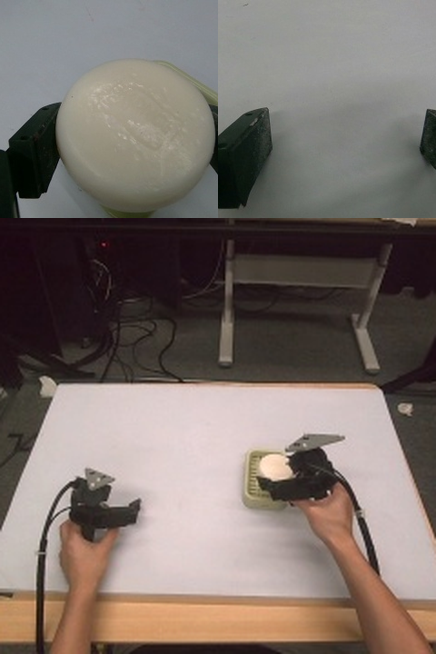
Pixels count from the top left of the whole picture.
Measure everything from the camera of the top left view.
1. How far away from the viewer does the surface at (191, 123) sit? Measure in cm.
7.4 centimeters
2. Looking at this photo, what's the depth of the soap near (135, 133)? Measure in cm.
7.2 centimeters
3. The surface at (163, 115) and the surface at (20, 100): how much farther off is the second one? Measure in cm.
13.1 centimeters
